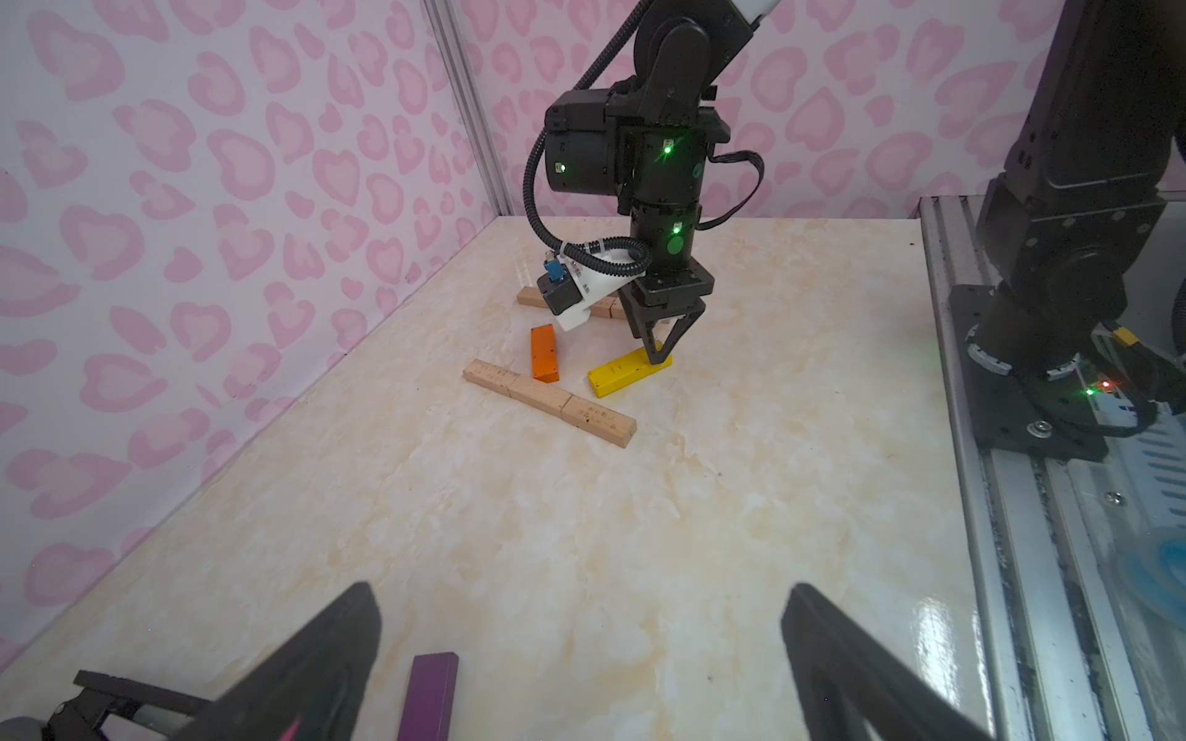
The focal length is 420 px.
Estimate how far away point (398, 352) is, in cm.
59.3
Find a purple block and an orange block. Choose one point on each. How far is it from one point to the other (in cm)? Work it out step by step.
Purple block: at (428, 696), depth ≈ 27.5 cm
Orange block: at (543, 352), depth ≈ 49.7 cm
Difference in the image plane ≈ 22.8 cm
Depth difference = 49.7 − 27.5 = 22.2 cm
Straight-line distance = √(difference in the image plane² + depth difference²) = √(22.8² + 22.2²) = 31.8 cm
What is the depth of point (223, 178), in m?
0.493
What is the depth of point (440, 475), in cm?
42.1
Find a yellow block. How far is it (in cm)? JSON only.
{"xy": [624, 375], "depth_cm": 44.7}
